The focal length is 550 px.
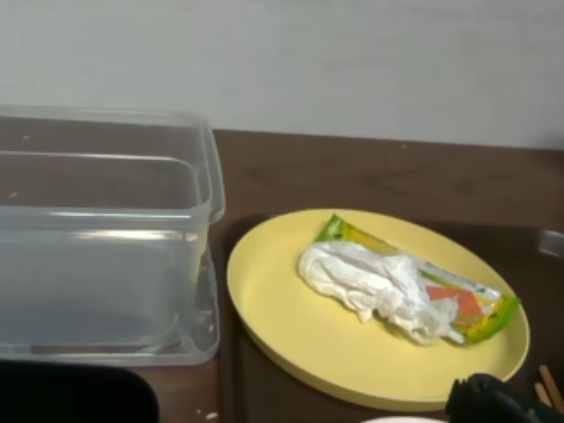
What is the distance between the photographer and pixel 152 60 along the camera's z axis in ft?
1.820

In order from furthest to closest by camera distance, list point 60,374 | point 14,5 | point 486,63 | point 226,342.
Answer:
point 486,63 > point 14,5 > point 226,342 > point 60,374

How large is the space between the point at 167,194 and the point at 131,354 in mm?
124

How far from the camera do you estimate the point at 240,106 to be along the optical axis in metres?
0.596

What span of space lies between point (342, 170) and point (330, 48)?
0.128 m

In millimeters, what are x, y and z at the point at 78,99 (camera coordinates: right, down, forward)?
(-217, -120, 564)

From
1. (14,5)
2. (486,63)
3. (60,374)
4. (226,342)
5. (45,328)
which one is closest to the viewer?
(60,374)

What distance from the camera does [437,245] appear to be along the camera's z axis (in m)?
0.424

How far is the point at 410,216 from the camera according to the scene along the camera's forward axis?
19.72 inches

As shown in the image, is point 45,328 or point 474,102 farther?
point 474,102

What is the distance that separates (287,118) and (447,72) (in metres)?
0.171

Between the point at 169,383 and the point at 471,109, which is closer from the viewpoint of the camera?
the point at 169,383

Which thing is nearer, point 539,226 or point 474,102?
point 539,226

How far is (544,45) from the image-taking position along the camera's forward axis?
61.3cm

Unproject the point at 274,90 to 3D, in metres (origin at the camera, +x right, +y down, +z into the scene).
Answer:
(-0.010, -0.128, 0.592)

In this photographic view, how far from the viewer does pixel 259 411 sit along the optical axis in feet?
0.960

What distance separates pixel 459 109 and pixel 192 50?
0.971 feet

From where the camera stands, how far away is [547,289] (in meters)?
0.431

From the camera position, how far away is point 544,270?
45.3 centimetres

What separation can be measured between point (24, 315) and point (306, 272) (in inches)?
7.27

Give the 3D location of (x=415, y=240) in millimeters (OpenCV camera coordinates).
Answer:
(96, 21, 430)

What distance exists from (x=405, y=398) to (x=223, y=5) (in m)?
0.400

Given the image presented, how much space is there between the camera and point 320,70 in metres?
0.588
